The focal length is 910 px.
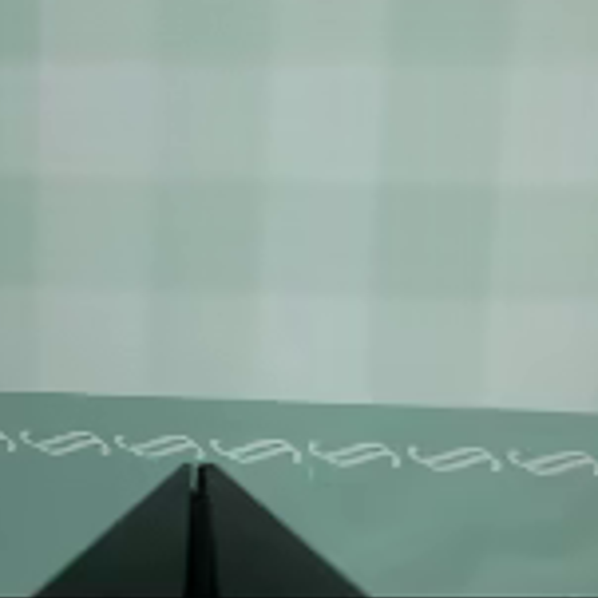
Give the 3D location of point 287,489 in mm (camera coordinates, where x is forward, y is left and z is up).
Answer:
(335, 4, -70)

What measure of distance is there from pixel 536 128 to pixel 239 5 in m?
0.110

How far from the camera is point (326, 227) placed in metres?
0.325

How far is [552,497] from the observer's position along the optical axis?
13.14 inches

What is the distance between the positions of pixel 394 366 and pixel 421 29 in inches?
4.61

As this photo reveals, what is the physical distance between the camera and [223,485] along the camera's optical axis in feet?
0.587

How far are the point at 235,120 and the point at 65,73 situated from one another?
0.064m

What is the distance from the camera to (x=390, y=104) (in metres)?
0.323

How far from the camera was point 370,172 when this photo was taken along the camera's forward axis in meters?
0.324

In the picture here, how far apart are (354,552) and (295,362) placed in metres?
0.074

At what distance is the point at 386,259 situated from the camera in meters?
0.327

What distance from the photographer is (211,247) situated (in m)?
0.327

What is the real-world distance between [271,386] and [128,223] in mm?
79

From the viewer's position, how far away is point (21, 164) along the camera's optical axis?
0.324 metres

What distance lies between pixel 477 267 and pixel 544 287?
0.024 metres

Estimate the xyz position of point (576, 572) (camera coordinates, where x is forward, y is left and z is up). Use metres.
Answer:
(0.337, -0.098, -0.097)

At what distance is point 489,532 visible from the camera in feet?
1.100

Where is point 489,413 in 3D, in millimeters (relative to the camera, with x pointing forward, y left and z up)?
(331, -67, -41)
